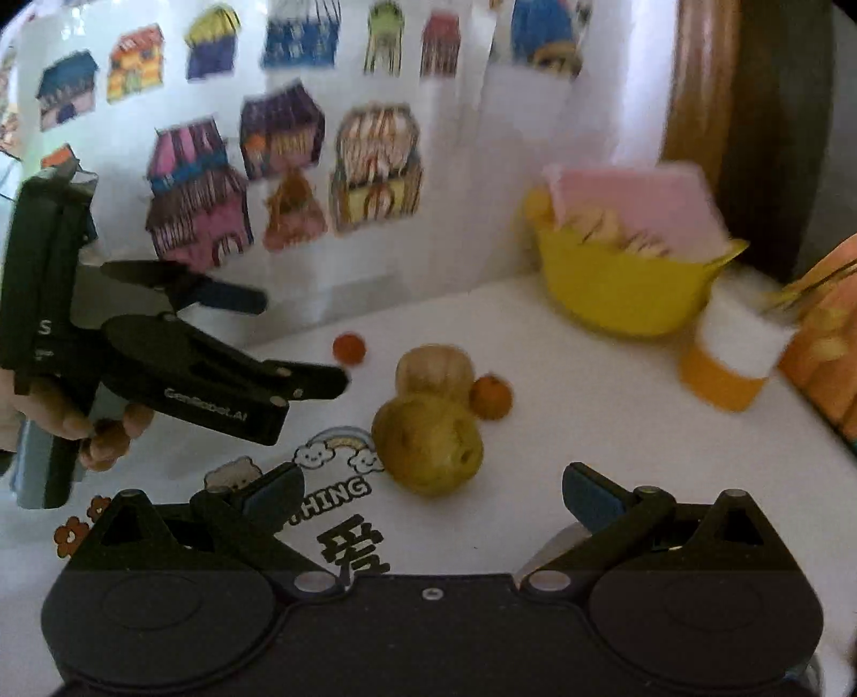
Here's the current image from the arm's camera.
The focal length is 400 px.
Operator: How much is the width of the oval fruit at (427, 439)?
[A] 3.4 centimetres
[B] 5.2 centimetres
Robot: B
Operator: Quick one: depth of the oval fruit at (427, 439)?
[A] 11.9 centimetres
[B] 18.9 centimetres
Robot: B
